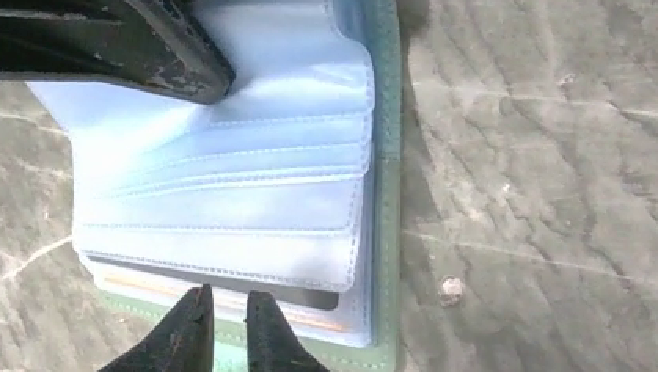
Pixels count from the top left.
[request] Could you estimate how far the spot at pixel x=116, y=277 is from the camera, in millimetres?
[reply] 203 millimetres
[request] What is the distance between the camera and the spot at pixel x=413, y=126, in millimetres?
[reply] 160 millimetres
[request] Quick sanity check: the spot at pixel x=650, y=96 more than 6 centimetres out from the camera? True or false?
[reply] true
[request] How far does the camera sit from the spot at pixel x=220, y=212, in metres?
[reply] 0.176 metres
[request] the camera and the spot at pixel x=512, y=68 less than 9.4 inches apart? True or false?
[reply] true
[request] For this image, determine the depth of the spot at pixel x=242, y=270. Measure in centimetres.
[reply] 17.7 centimetres
